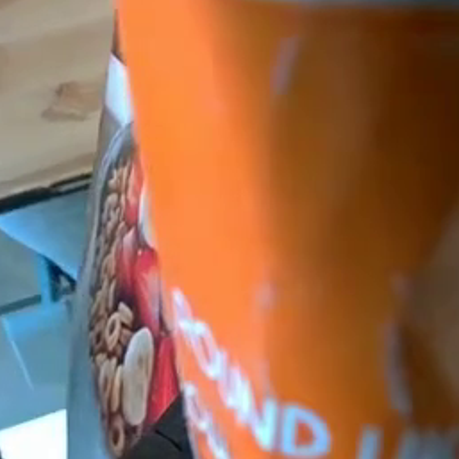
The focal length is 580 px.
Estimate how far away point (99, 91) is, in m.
0.403
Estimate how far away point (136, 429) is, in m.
0.126
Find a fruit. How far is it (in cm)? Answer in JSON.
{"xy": [138, 363], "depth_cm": 13.2}
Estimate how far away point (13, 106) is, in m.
0.388
